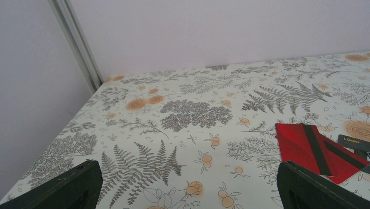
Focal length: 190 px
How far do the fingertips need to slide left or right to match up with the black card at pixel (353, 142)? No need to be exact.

right: 21 centimetres

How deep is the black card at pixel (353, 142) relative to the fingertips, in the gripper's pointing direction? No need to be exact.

12 centimetres

